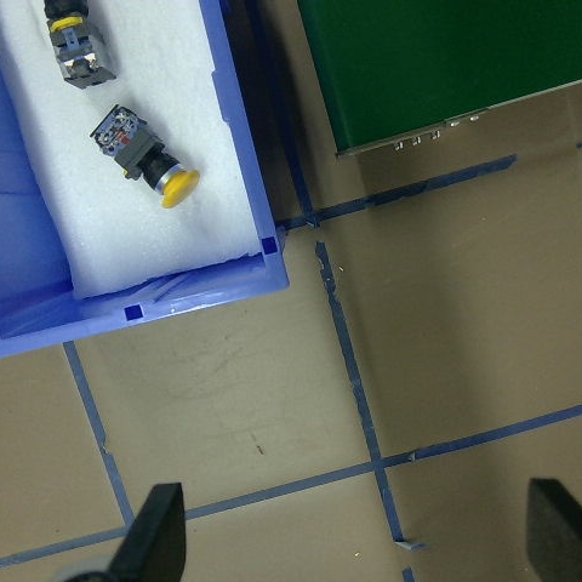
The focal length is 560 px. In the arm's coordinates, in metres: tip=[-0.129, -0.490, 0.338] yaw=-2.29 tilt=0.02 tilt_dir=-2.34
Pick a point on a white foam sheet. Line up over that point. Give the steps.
White foam sheet: pixel (123, 241)
Spot straight below the gripper: (317, 313)
Error right in the image ≈ -0.159 m
Error up in the image ≈ 0.068 m
Image right, in the arm's axes = (cos(yaw), sin(yaw)) = (cos(-2.29), sin(-2.29)) = (-0.659, -0.752)
Image up, in the arm's axes = (-sin(yaw), cos(yaw)) = (0.752, -0.659)
Move = error right × image right + error up × image up = -0.159 × (-0.659, -0.752) + 0.068 × (0.752, -0.659) = (0.156, 0.075) m
Goal = tip + move = (-0.129, -0.490) + (0.156, 0.075) = (0.027, -0.415) m
Distance to move = √(0.156² + 0.075²) = 0.173 m
Lined up already (within 0.02 m)? 0.173 ≥ 0.02, so no
